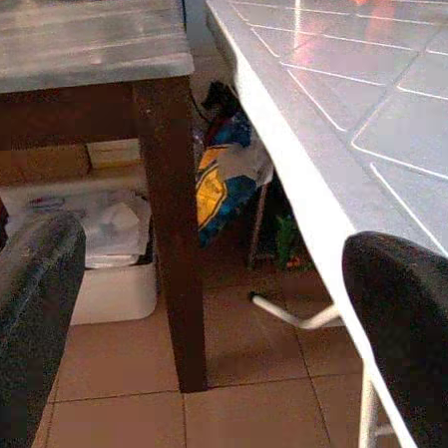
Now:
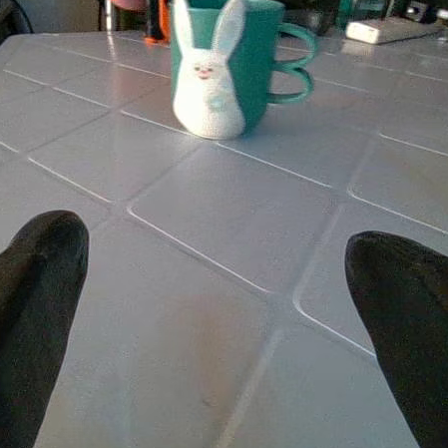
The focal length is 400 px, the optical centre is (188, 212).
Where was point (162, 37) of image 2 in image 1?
out of view
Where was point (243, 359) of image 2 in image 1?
out of view
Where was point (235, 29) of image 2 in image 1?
out of view
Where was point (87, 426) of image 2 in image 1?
out of view
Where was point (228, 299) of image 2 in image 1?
out of view
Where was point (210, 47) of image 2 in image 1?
out of view
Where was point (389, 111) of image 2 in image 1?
out of view
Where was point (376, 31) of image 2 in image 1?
out of view
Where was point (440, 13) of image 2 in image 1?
out of view
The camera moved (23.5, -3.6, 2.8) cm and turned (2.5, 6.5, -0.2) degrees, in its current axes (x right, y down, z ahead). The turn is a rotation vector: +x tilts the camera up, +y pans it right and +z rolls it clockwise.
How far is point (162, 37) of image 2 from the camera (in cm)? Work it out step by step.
Match in image 1: out of view, so can't triangulate
Estimated depth ~ 57.2 cm
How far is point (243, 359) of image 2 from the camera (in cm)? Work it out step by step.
Match in image 1: out of view, so can't triangulate
Estimated depth ~ 14.9 cm
